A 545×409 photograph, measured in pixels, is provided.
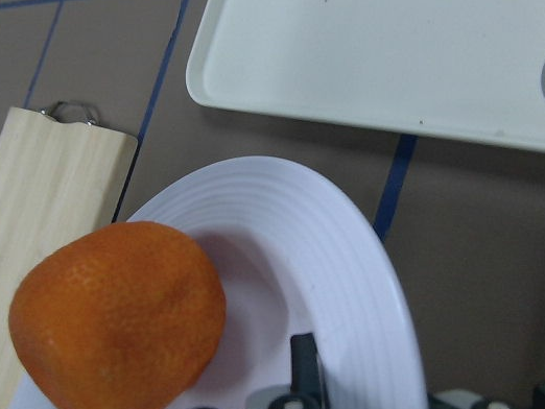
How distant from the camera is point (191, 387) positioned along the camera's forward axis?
0.626ft

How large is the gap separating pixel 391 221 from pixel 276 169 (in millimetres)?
107

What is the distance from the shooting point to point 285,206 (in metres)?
0.16

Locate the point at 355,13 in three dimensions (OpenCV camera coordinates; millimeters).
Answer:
(52, -119, 295)

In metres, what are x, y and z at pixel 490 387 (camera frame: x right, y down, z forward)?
(0.096, 0.081, 0.211)

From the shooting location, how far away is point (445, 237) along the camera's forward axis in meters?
0.24

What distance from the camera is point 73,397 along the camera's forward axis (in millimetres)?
157

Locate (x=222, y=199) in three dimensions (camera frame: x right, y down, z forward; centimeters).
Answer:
(-1.9, -0.2, 18.4)

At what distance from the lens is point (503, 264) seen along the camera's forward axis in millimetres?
218

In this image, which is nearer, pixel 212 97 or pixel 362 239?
pixel 362 239

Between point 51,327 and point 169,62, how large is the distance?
30.1 centimetres

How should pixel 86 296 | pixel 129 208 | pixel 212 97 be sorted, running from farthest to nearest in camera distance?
pixel 129 208 → pixel 212 97 → pixel 86 296

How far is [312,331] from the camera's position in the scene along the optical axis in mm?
143

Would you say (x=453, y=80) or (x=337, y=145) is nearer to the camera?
(x=453, y=80)

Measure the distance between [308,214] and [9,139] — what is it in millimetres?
508

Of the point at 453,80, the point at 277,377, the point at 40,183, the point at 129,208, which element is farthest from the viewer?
the point at 40,183

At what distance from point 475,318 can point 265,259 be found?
11.5cm

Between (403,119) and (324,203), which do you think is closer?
(324,203)

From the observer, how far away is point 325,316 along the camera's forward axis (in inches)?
5.46

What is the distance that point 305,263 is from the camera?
149mm

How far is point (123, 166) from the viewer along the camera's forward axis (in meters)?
0.41

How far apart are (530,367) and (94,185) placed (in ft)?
1.18

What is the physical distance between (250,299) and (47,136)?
1.322 ft
